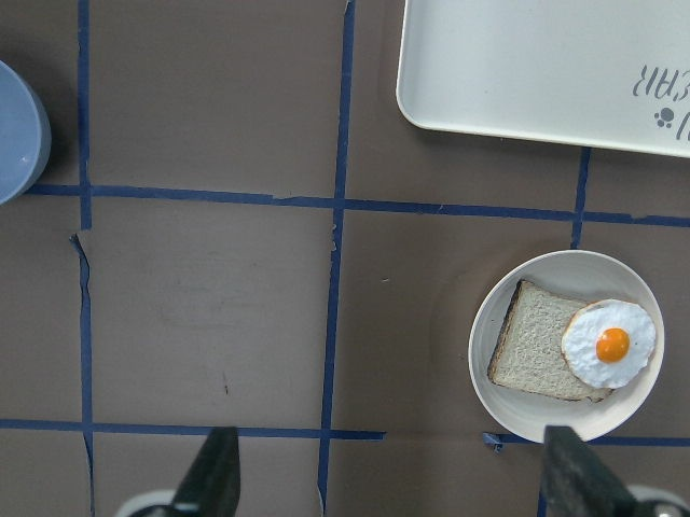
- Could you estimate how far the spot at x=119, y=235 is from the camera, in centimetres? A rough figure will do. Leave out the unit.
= 48
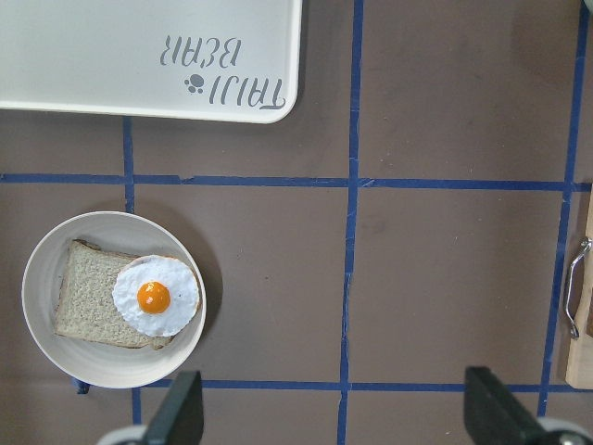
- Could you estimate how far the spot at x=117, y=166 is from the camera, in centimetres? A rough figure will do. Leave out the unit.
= 47
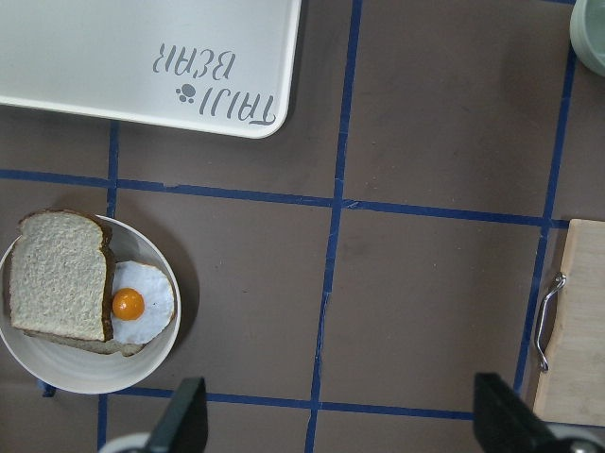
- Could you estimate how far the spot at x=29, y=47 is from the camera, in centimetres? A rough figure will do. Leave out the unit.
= 45
